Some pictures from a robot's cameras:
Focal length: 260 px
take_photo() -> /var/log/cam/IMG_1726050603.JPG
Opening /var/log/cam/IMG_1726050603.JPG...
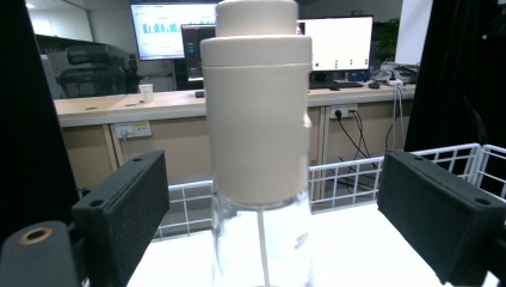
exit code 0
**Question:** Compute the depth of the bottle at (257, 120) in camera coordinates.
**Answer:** ~92 millimeters.

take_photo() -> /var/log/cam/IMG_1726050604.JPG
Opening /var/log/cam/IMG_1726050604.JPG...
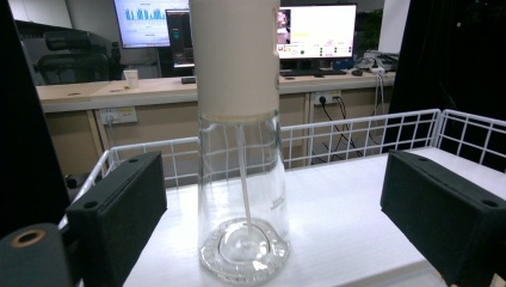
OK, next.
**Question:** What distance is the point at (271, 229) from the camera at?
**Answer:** ~153 millimeters.

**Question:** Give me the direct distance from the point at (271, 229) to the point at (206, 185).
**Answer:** ~46 millimeters.

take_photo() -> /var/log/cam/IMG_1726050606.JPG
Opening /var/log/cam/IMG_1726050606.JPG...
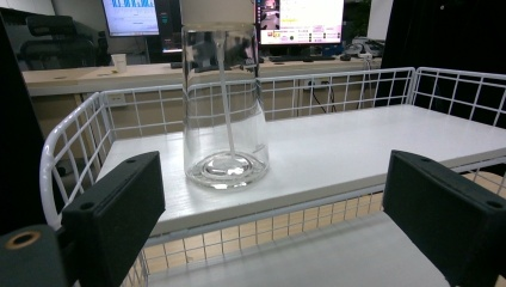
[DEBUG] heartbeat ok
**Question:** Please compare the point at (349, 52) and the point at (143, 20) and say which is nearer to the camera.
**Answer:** The point at (349, 52).

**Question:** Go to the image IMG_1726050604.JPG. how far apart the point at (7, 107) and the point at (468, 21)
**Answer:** ~1769 millimeters.

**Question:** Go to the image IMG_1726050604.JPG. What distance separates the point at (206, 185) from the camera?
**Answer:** ~147 millimeters.

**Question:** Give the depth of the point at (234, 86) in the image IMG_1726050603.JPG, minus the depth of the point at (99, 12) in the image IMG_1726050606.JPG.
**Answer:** -3423 millimeters.

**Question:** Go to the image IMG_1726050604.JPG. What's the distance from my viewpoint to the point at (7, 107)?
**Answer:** ~875 millimeters.

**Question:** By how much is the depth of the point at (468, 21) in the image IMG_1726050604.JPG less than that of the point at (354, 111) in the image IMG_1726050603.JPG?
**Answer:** 460 millimeters.

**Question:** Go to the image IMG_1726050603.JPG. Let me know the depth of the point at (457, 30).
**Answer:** ~1077 millimeters.

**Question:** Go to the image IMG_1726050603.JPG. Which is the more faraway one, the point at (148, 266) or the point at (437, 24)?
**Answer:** The point at (437, 24).

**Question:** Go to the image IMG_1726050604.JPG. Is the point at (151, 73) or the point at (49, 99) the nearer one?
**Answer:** The point at (49, 99).

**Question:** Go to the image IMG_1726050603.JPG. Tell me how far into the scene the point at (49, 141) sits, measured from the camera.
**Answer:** ~932 millimeters.

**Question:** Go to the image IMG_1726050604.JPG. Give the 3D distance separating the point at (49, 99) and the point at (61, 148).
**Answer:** ~258 millimeters.

